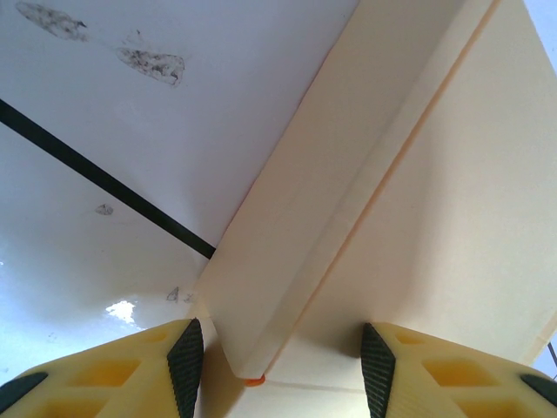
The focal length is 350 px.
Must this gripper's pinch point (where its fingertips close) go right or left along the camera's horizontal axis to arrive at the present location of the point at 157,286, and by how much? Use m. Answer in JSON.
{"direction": "left", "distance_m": 0.037}

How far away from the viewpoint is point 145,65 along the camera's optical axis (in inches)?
3.16

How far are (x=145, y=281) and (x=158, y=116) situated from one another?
0.156ft

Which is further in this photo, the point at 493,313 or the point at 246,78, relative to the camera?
the point at 493,313

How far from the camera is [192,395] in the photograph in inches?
3.41

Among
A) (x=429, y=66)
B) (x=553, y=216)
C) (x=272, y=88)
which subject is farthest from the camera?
(x=553, y=216)

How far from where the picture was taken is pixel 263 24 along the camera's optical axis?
0.293 ft

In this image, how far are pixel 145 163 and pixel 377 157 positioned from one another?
0.06 m

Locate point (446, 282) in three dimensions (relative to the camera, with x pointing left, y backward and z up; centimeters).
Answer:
(-5.1, -10.3, -2.2)

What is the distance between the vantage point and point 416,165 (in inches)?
3.19

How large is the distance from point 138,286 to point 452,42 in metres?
0.10

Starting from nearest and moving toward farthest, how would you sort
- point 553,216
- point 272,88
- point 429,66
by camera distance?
1. point 429,66
2. point 272,88
3. point 553,216

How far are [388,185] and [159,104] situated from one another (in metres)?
0.06

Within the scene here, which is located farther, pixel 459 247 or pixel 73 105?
pixel 459 247

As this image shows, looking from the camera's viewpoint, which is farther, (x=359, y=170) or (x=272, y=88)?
(x=272, y=88)

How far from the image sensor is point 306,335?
83 millimetres

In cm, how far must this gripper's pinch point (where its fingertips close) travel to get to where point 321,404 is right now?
2.3

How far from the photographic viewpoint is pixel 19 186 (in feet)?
0.25

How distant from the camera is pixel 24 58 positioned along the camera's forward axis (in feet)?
0.23

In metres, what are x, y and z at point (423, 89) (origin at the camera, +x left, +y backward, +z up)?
(-0.032, -0.075, 0.027)

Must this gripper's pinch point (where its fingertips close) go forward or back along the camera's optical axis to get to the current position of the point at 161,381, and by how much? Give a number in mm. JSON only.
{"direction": "back", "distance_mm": 28}

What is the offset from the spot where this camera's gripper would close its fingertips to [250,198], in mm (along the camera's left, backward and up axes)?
(9, -9, 38)

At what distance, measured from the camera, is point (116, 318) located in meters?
0.10

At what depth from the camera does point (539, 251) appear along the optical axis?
0.12 m

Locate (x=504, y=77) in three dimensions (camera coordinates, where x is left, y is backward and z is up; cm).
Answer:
(-5.7, -8.5, 3.3)

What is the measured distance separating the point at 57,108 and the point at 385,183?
0.07 m

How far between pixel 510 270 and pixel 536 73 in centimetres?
6.6
